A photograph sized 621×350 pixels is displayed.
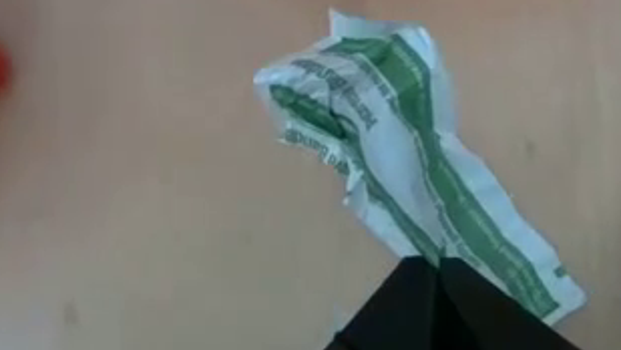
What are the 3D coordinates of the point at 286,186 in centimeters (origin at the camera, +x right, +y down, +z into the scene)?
(-0.5, 0.3, 15.2)

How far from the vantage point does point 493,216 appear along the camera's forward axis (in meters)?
0.123

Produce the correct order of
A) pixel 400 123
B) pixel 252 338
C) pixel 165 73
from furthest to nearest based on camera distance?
pixel 165 73 → pixel 252 338 → pixel 400 123

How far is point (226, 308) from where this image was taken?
149 mm

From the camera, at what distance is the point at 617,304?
124 mm

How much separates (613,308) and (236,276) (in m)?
0.081

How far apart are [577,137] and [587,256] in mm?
25

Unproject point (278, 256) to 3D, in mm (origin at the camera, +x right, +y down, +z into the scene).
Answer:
(-7, 18, 148)

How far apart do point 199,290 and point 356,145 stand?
2.25 inches

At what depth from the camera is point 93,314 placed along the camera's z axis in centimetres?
15.8

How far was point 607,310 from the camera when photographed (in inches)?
4.87

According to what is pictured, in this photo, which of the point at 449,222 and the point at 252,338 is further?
the point at 252,338

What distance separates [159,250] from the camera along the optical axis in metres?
0.158

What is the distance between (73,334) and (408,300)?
0.330 feet

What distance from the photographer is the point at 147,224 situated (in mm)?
160

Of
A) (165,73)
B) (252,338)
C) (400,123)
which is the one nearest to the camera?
(400,123)

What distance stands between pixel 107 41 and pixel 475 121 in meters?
0.100

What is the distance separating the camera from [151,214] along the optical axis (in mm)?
161

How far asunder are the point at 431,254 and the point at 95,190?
0.089 metres

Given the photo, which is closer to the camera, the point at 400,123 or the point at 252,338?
the point at 400,123

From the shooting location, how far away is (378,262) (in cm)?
14.0

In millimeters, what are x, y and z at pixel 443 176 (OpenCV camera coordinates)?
(25, 0, 122)

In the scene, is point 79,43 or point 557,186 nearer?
point 557,186
